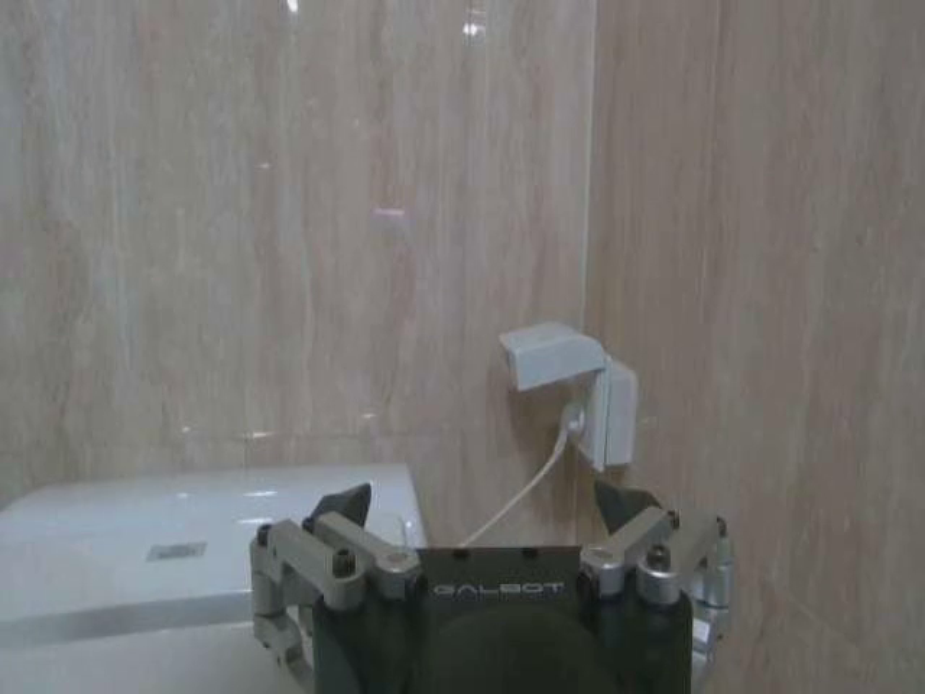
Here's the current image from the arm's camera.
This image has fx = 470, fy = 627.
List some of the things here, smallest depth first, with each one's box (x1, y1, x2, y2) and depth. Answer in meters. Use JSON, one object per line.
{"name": "white toilet tank", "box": [0, 466, 425, 694], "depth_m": 0.352}
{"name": "white power plug", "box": [500, 322, 637, 471], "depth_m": 0.547}

